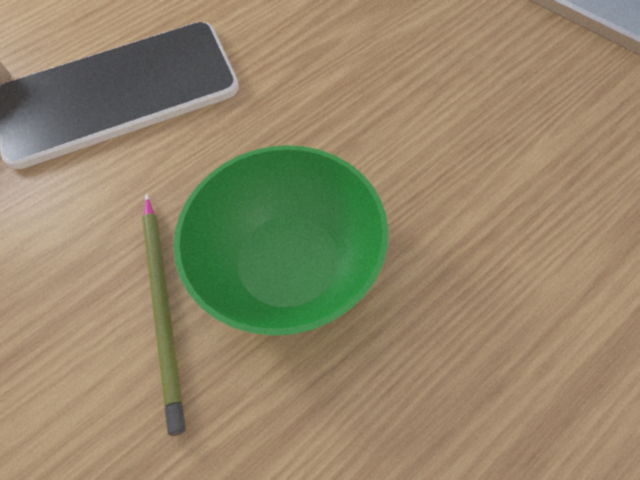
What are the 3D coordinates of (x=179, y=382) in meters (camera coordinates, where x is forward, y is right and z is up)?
(0.245, -0.069, -0.070)

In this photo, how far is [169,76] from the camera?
0.337 meters

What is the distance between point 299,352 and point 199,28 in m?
0.245

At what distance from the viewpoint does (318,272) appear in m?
0.269

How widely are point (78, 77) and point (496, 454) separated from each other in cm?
34.0

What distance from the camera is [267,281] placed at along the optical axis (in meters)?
0.268

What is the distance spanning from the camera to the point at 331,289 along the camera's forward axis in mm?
261

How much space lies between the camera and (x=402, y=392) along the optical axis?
0.242 m

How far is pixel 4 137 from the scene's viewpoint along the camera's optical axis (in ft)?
1.046

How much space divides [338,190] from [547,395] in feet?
0.475

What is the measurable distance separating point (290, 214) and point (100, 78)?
6.73 inches

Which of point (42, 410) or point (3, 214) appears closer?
point (42, 410)

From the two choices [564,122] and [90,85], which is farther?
[90,85]

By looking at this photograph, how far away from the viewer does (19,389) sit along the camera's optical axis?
9.89 inches

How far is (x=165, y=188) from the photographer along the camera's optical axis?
304 mm

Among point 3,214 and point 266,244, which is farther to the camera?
point 3,214

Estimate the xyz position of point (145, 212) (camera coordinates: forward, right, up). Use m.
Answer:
(0.288, -0.101, 0.016)

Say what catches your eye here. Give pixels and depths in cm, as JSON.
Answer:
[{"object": "phone", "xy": [112, 94], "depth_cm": 33.2}]
